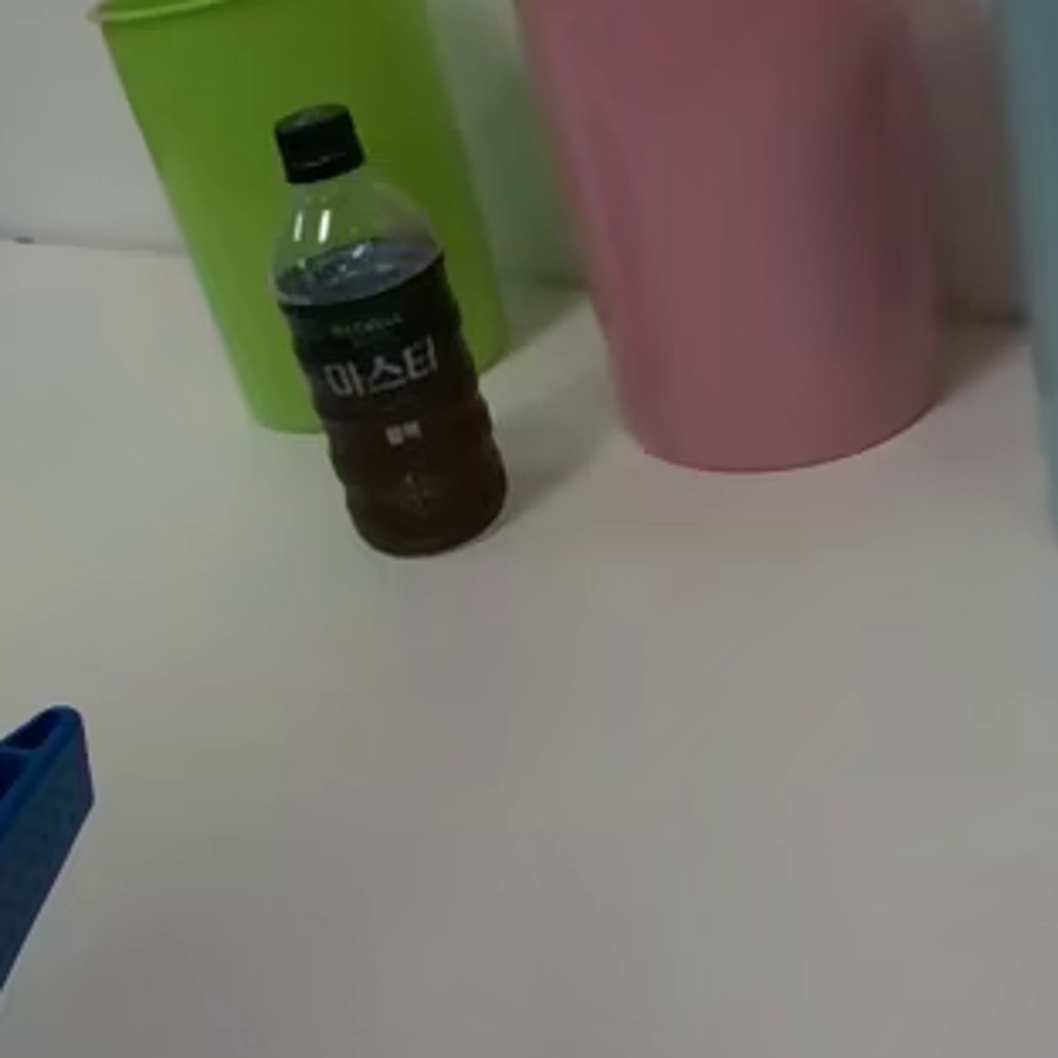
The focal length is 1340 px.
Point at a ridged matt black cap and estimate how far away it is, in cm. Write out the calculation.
Pixel: (320, 137)
Edge pixels: (282, 155), (353, 131)
Size in the image = √((353 - 282)² + (155 - 131)²) = 75 px
Actual size ≈ 2.8 cm
Distance = focal length · actual size / size in the image = 1340 · 2.8 / 75 = 50.0 cm
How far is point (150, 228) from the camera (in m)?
1.00
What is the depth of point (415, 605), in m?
0.52
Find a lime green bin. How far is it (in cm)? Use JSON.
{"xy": [208, 69], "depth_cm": 58.9}
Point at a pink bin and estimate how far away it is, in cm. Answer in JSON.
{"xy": [734, 116], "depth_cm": 48.2}
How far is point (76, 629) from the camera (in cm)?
55.5
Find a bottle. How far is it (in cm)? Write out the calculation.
Pixel: (367, 296)
Edge pixels: (303, 114), (451, 544)
Size in the image = √((451 - 303)² + (544 - 114)²) = 455 px
Actual size ≈ 18.2 cm
Distance = focal length · actual size / size in the image = 1340 · 18.2 / 455 = 53.6 cm
